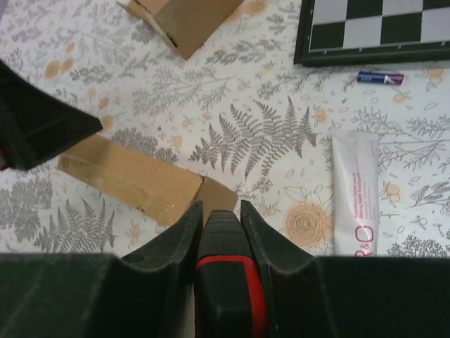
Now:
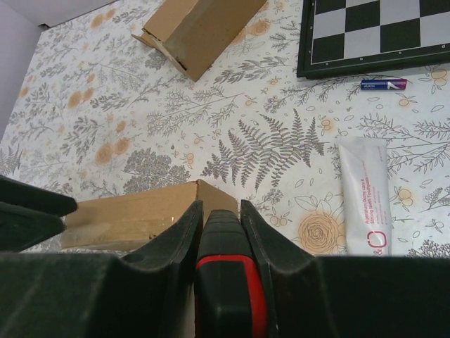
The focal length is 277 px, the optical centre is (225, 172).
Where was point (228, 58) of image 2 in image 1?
[221, 37]
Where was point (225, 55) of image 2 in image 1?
[218, 34]
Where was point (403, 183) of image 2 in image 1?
[392, 179]
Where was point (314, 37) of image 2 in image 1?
[314, 23]
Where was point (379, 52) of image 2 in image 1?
[379, 44]
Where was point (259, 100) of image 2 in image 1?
[253, 85]
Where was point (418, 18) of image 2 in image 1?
[421, 12]
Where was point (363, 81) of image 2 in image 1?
[360, 73]
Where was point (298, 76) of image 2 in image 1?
[294, 62]
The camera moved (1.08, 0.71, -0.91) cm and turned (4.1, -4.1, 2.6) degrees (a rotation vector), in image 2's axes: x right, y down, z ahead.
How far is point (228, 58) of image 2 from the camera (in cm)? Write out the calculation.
In image 1: (221, 37)
Lens distortion: small
With the camera's turn undone = (221, 37) rotated by (-4.1, 4.1, -2.6) degrees = (235, 61)
Disparity in x = 235 - 228 = 7 px, too small to triangulate
Depth by eye ≈ 40.9 cm
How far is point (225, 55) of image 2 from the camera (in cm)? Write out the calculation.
In image 1: (218, 34)
Lens distortion: small
With the camera's turn undone = (218, 34) rotated by (-4.1, 4.1, -2.6) degrees = (232, 58)
Disparity in x = 232 - 225 = 7 px, too small to triangulate
Depth by eye ≈ 41.3 cm
